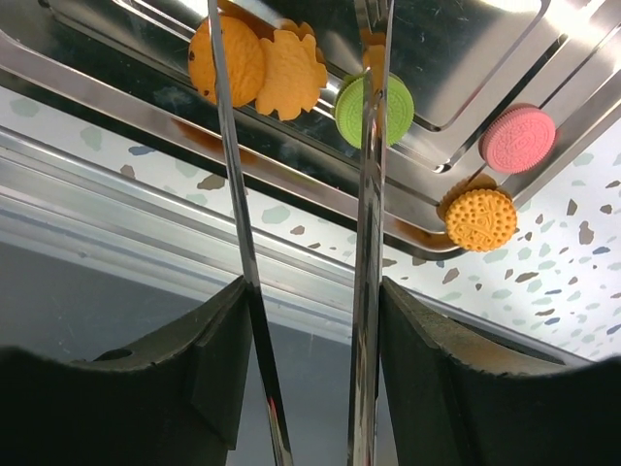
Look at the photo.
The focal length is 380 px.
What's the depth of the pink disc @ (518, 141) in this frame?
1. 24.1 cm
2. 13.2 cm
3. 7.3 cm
1
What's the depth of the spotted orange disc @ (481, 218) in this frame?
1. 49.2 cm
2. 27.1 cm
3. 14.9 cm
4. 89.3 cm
2
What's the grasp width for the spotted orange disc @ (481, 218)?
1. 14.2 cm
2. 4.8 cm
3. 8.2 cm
2
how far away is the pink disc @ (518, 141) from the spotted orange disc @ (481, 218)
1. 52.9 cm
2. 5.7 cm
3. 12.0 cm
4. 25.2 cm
2
